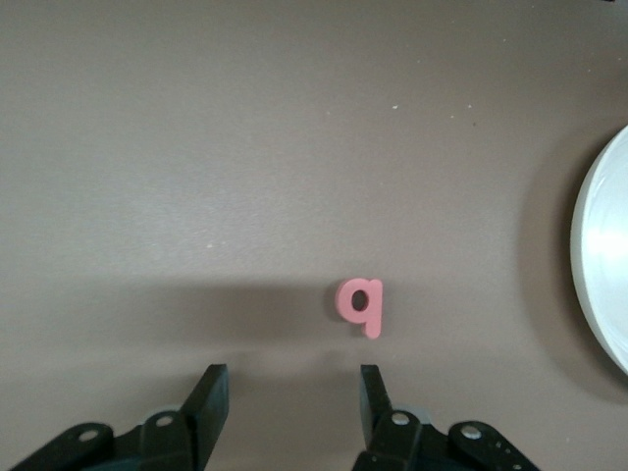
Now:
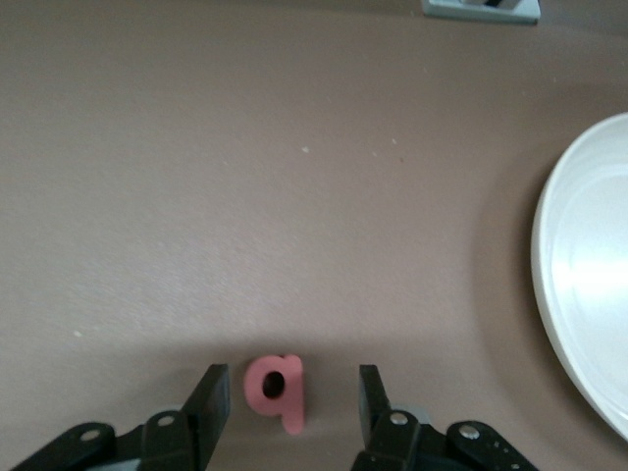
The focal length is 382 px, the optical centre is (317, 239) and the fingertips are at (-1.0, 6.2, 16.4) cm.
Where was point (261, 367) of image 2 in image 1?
[350, 286]
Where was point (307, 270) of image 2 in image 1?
[387, 212]
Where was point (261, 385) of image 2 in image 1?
[350, 299]
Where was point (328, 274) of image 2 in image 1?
[404, 217]
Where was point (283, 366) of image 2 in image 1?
[367, 286]
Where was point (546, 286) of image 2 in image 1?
[584, 261]
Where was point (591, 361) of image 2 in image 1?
[612, 324]
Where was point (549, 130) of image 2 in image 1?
[605, 108]
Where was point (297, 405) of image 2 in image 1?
[378, 317]
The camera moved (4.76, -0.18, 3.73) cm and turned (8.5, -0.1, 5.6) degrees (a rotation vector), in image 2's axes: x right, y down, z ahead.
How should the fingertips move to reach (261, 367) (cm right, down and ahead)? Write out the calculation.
Same point in image 1: (350, 286)
Lens distortion: small
With the camera's turn undone = (350, 286) rotated by (-8.5, 0.1, -5.6) degrees = (359, 341)
Shift in x = 359 − 261 = 98 px
Pixels from centre = 359 − 317 = 42 px
Depth = (focal length × move right − pixels from centre × move ahead) / shift = (382 × 4.76 − 42 × 3.73) / 98 = (1818.32 − 156.66) / 98 = 1661.66 / 98 = 17.0 cm
Right of the camera = (x − centre x) × depth / focal length = (261 − 317) × 17.0 / 382 = -2.5 cm
Down from the camera = (y − centre y) × depth / focal length = (367 − 239) × 17.0 / 382 = 5.7 cm
From the fingertips = (right, down, depth) − fingertips = (-2.5, 5.7, 17.0) − (-1.0, 6.2, 16.4) = (-1.5, -0.5, 0.6) cm
Between the fingers? maybe
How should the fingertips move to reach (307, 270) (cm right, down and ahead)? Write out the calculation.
Same point in image 1: (387, 212)
Lens distortion: small
With the camera's turn undone = (387, 212) rotated by (-8.5, 0.1, -5.6) degrees = (387, 262)
Shift in x = 387 − 307 = 80 px
Pixels from centre = 387 − 317 = 70 px
Depth = (focal length × move right − pixels from centre × move ahead) / shift = (382 × 4.76 − 70 × 3.73) / 80 = (1818.32 − 261.1) / 80 = 1557.22 / 80 = 19.5 cm
Right of the camera = (x − centre x) × depth / focal length = (307 − 317) × 19.5 / 382 = -0.5 cm
Down from the camera = (y − centre y) × depth / focal length = (270 − 239) × 19.5 / 382 = 1.6 cm
From the fingertips = (right, down, depth) − fingertips = (-0.5, 1.6, 19.5) − (-1.0, 6.2, 16.4) = (0.5, -4.6, 3.1) cm
Between the fingers? no
